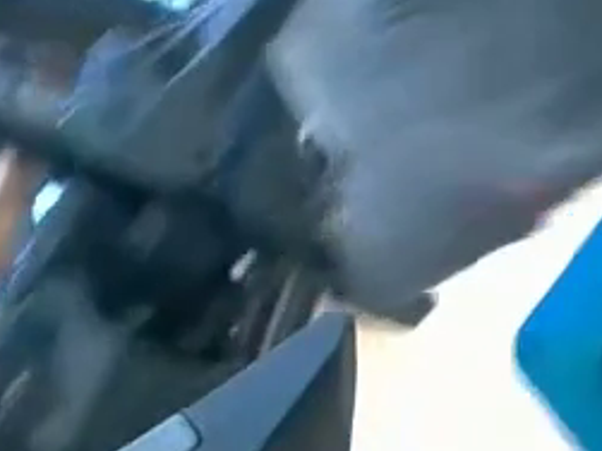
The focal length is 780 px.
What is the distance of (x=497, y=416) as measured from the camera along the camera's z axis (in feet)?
1.682

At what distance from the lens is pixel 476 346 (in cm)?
54.4

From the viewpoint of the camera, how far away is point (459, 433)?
1.772 feet

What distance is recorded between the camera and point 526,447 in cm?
48.7

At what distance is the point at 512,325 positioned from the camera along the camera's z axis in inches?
20.39

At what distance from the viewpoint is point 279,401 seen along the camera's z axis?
0.079 meters

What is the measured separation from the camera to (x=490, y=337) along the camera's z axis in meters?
0.534

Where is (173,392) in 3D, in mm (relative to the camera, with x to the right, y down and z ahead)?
(-32, 45, 218)

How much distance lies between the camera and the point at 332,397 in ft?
0.295

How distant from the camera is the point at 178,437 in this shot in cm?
7.2
